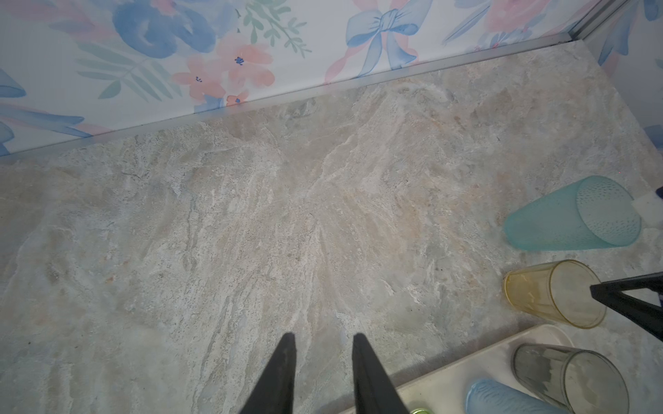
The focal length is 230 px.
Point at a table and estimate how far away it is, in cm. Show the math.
Position in the image: (251, 215)
Endpoints: (292, 102), (352, 383)
Size in pixels = sqrt((352 - 292)^2 + (383 - 102)^2) = 287 px
Actual size: about 41.0 cm
Depth = focal length * actual size / size in pixels = 230 * 41.0 / 287 = 32.9 cm
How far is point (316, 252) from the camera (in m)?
0.34
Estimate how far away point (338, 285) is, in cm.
33.3
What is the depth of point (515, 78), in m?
0.47
